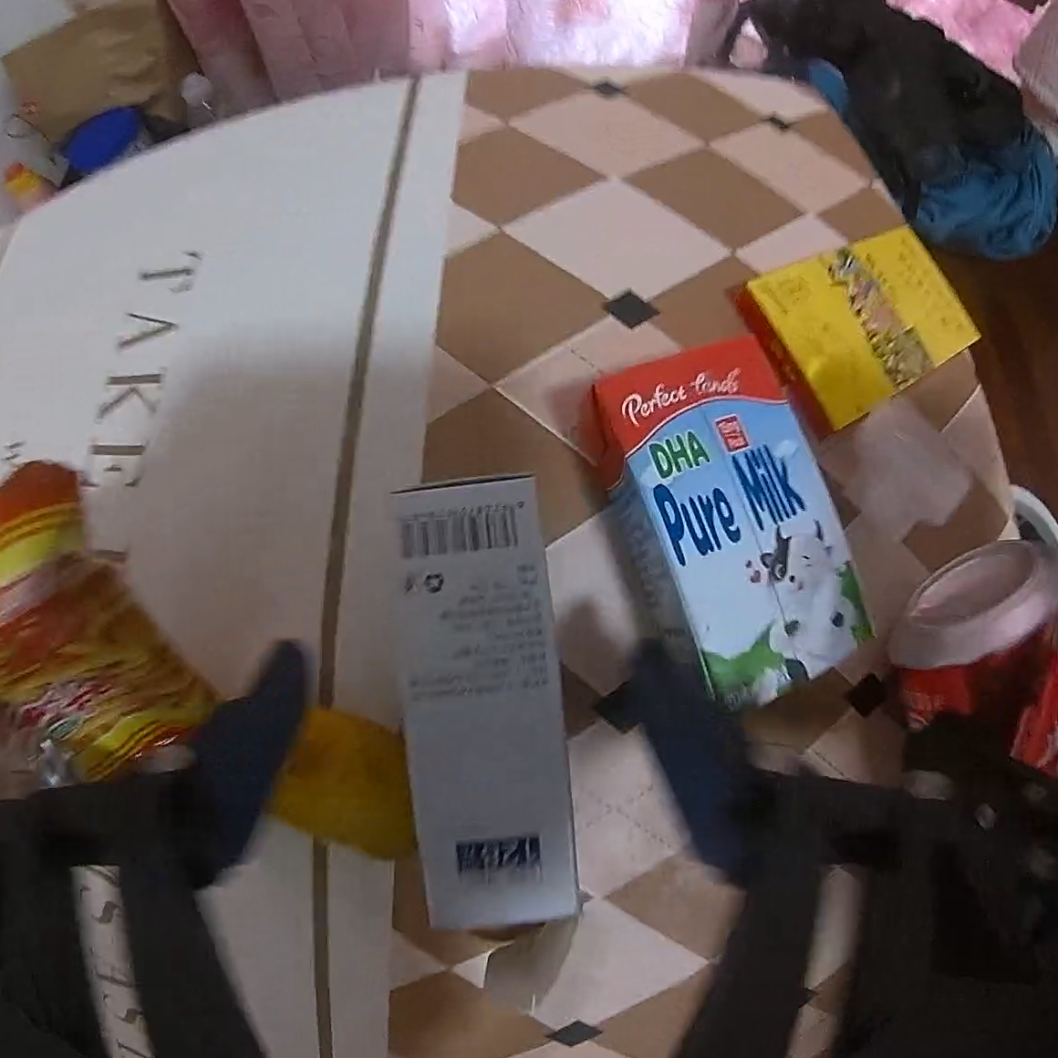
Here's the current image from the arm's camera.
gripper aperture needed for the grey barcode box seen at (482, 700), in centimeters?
Somewhere near 3.0 cm.

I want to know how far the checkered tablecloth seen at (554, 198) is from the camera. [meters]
I'd estimate 0.170 m.

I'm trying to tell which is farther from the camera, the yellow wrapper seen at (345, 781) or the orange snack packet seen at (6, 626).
Looks like the yellow wrapper.

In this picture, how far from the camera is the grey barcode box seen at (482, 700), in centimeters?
About 9.9 cm.

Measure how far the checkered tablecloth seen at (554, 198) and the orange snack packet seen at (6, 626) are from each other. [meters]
I'd say 0.196 m.

